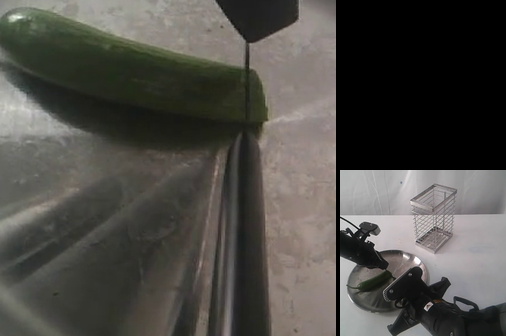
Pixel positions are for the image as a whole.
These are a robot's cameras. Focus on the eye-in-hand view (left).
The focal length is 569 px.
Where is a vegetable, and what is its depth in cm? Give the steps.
Location: (120, 66)
Opposite edges: (101, 98), (119, 37)
Apparent size = √((119 - 101)² + (98 - 37)²) = 64 px
Actual size ≈ 2.5 cm
Depth = focal length × actual size / apparent size = 569 × 2.5 / 64 = 22.2 cm
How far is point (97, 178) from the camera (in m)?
0.22
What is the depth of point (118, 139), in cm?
23.1
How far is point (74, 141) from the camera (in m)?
0.23
